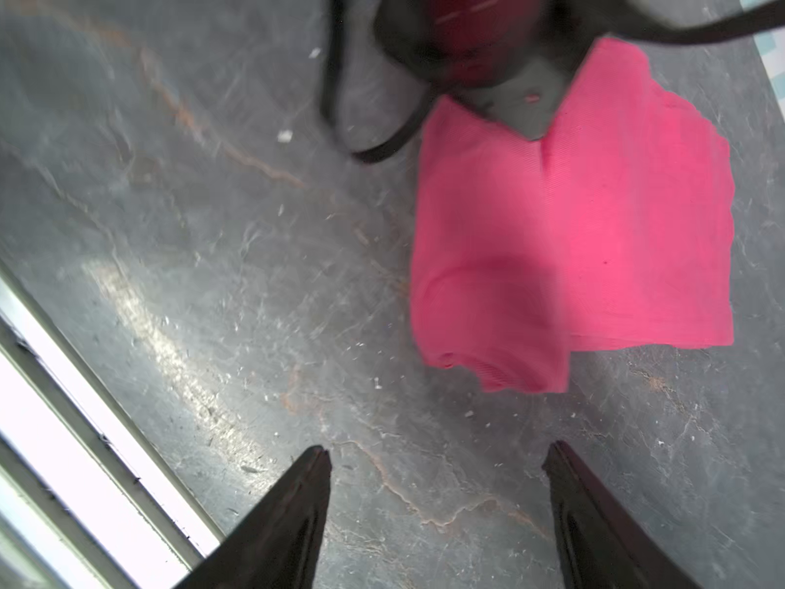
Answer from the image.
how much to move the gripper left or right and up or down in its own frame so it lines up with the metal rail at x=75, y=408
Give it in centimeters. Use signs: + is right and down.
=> [-19.5, 4.4]
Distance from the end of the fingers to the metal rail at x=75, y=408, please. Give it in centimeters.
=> 21.1
